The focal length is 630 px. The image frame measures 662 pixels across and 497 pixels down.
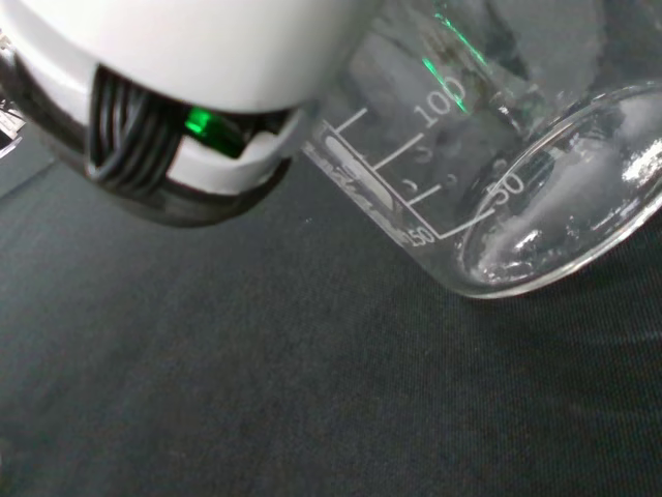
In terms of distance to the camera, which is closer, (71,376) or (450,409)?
(450,409)

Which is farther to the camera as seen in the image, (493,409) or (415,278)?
(415,278)

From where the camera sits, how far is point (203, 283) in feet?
0.73

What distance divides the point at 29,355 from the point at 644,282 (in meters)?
0.25

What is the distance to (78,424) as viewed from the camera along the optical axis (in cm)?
21.1

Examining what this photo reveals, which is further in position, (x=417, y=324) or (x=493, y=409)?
(x=417, y=324)

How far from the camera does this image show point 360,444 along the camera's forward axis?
133 millimetres

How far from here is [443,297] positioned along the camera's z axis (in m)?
0.15

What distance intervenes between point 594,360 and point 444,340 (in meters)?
0.03

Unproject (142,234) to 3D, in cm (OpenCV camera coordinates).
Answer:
(-8.8, -0.7, 29.1)

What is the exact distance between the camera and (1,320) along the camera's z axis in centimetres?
32.9

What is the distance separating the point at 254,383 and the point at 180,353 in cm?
4.3

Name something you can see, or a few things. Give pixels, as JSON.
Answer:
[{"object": "beaker", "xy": [497, 176]}]

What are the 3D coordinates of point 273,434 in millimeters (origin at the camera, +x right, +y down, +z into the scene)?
(-14, 44, 152)

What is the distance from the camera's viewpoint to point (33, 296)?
0.32 m

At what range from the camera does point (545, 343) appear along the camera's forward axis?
0.12m

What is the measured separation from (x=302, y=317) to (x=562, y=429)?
0.271ft

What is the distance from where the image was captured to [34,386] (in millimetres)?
250
